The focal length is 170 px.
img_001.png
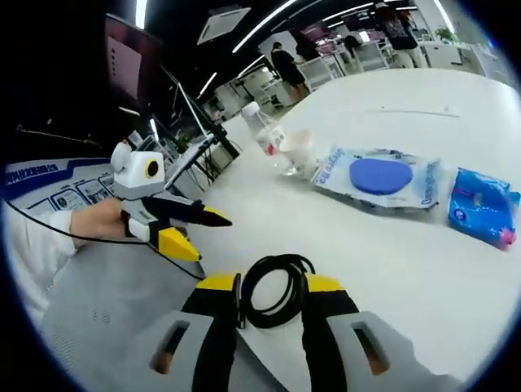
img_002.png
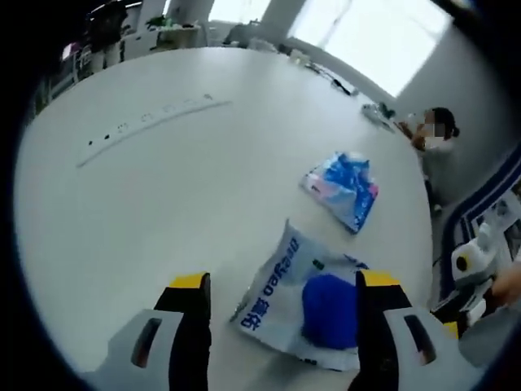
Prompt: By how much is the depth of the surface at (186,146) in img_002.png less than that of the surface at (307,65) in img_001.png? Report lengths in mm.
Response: 2002 millimetres

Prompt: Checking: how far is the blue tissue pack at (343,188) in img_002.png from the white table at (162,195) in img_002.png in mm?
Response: 206 millimetres

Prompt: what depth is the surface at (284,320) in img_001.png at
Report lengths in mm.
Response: 163 millimetres

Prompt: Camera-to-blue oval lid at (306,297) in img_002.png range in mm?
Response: 140 millimetres

